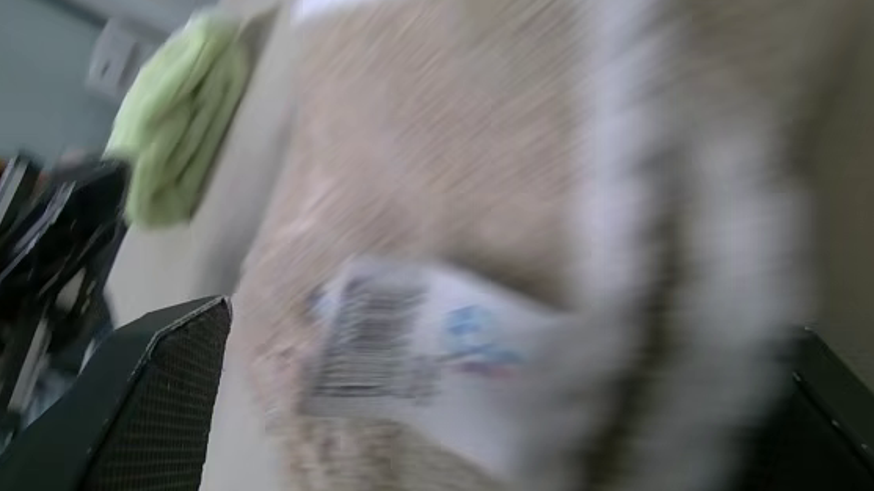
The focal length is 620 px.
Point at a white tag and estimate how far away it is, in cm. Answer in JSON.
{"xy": [438, 350], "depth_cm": 9.4}
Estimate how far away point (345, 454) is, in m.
0.103
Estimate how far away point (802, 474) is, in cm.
6.6
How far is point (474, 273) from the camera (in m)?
0.095
